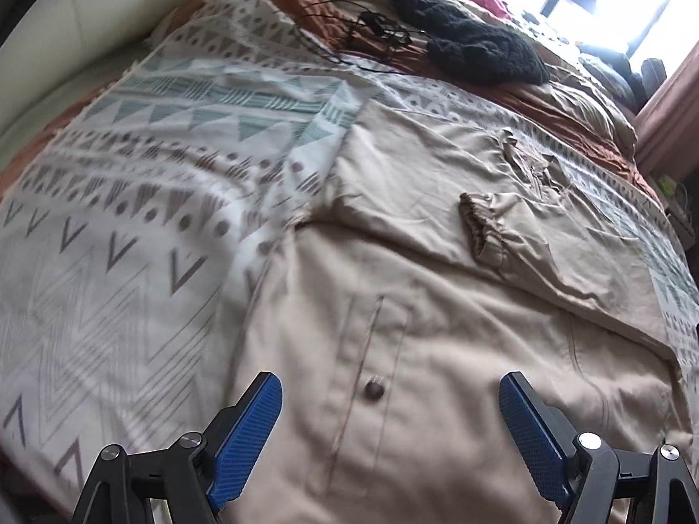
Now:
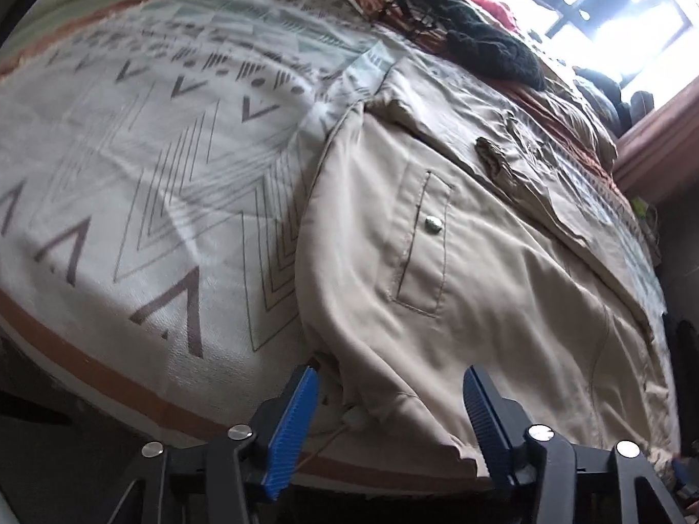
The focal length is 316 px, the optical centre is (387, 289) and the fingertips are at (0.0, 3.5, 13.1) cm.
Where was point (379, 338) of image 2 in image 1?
out of view
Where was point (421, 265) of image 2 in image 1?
[351, 457]
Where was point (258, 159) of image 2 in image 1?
[189, 348]
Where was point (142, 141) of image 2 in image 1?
[92, 343]
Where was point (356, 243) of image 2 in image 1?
[284, 442]
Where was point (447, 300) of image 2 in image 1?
[378, 489]
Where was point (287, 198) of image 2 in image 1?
[218, 400]
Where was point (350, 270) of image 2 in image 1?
[276, 481]
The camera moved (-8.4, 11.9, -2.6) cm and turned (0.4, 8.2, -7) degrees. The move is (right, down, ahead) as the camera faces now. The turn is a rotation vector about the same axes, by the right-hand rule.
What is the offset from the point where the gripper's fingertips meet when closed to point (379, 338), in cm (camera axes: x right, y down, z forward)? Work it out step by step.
In image 1: out of view, so can't triangulate
Depth ~ 16.2 cm
Right of the camera = (x - centre x) * depth / focal length = (379 - 387) * 16.2 / 316 = -0.4 cm
Down from the camera = (y - centre y) * depth / focal length = (338 - 289) * 16.2 / 316 = 2.5 cm
From the fingertips = (right, down, depth) - fingertips = (-0.4, 2.5, 16.2) - (0.0, 3.5, 13.1) = (-0.4, -1.0, 3.1) cm
Would closing now pinch that exact spot? no
